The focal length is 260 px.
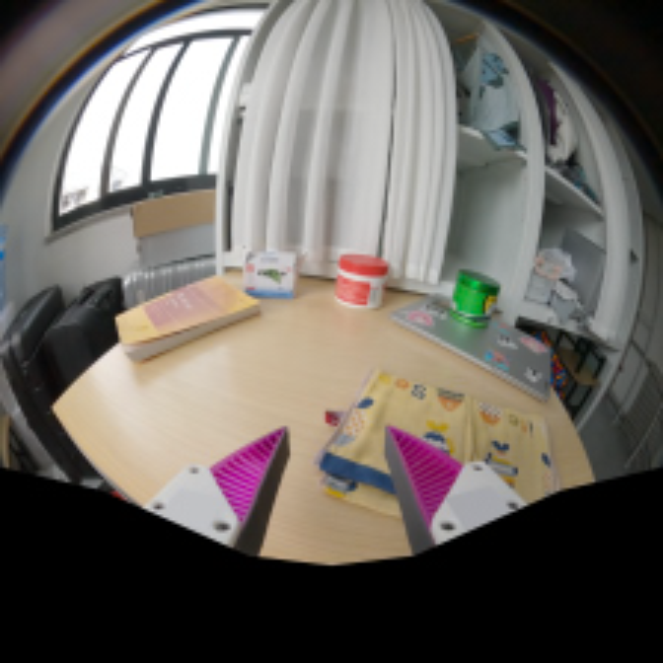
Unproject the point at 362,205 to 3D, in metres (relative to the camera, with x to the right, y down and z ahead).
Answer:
(0.066, -0.271, 0.514)

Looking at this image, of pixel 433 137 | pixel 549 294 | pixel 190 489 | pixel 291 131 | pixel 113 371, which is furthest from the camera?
pixel 549 294

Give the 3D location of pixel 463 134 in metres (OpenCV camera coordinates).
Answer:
(0.319, -0.477, 0.422)

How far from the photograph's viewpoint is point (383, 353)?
14.14 inches

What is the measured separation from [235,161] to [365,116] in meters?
0.339

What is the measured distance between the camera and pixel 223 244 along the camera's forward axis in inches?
24.01

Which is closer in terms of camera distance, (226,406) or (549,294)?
(226,406)

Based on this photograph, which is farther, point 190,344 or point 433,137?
point 433,137

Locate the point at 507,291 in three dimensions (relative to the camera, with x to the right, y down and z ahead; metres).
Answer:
(0.464, -0.104, 0.565)

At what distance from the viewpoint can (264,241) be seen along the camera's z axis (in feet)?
1.756

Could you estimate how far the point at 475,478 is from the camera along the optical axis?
82mm

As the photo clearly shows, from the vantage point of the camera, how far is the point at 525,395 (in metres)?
0.288

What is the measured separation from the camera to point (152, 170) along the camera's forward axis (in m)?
0.754

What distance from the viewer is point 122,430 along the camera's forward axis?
18.0cm

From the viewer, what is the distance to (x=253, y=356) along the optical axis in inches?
12.81

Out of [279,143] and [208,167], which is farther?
[208,167]

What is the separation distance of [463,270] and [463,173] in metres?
0.805

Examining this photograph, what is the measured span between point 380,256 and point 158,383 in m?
0.485

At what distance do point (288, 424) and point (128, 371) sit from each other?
231 millimetres

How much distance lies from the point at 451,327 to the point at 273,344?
30.1 centimetres

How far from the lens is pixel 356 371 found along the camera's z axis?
319mm

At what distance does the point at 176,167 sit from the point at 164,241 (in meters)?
0.499

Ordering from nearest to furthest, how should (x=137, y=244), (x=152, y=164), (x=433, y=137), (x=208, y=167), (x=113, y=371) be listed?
(x=113, y=371) → (x=433, y=137) → (x=137, y=244) → (x=152, y=164) → (x=208, y=167)
